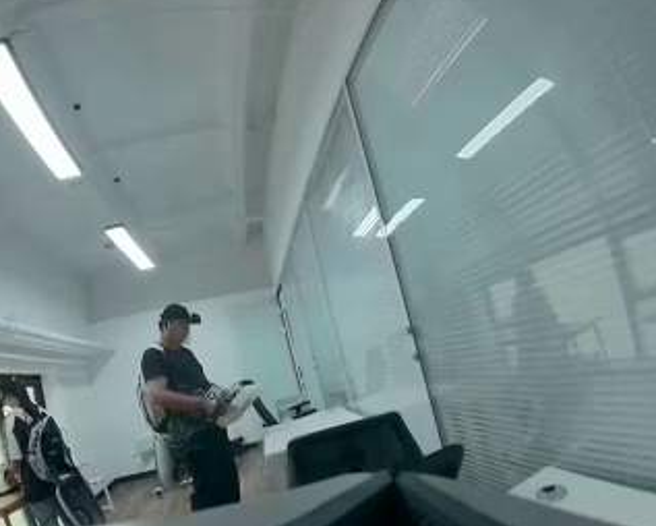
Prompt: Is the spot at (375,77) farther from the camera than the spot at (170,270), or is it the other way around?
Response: The spot at (170,270) lies farther out.

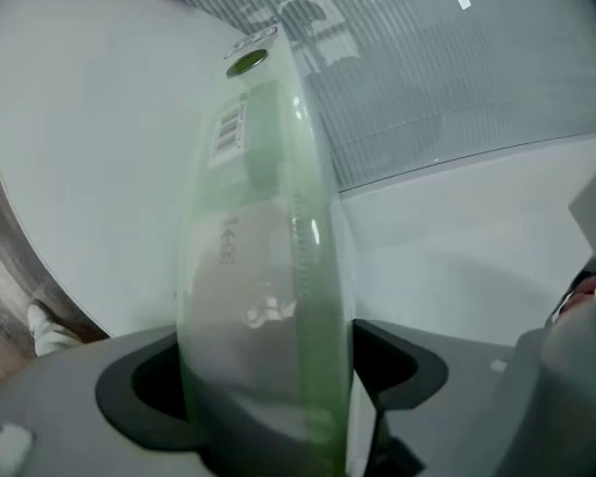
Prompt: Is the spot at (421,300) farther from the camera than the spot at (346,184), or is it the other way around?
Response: The spot at (346,184) lies farther out.

